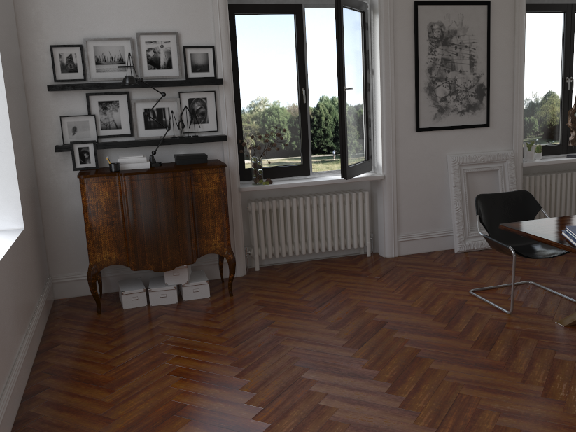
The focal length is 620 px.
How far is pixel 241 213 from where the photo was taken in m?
6.23

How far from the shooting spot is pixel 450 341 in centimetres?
438

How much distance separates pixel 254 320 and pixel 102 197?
163cm

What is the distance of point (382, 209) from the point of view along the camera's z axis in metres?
6.63

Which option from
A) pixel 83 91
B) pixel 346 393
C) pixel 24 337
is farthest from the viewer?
pixel 83 91

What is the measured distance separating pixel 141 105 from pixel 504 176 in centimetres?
397

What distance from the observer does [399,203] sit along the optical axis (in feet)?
21.8

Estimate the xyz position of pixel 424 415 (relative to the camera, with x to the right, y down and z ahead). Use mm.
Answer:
(756, 1105, 3408)

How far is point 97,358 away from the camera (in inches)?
176

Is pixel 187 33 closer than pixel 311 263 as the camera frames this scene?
Yes

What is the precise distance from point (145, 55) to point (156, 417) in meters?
3.40

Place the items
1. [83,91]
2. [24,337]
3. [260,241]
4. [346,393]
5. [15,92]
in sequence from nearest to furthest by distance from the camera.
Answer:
1. [346,393]
2. [24,337]
3. [15,92]
4. [83,91]
5. [260,241]

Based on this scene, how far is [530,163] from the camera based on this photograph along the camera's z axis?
22.8 ft

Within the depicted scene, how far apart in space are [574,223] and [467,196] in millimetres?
2373

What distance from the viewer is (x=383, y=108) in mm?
6397

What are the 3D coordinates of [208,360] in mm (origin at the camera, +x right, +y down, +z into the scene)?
(-549, 1000, 4309)

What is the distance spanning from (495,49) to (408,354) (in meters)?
3.93

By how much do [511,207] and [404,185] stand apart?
1.51 m

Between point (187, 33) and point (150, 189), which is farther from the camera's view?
point (187, 33)

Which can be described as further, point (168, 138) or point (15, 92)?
point (168, 138)

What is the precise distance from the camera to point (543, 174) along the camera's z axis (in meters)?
7.21

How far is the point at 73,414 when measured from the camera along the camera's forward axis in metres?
3.69

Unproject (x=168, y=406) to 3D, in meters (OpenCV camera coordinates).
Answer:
(-0.71, 1.13, 3.70)
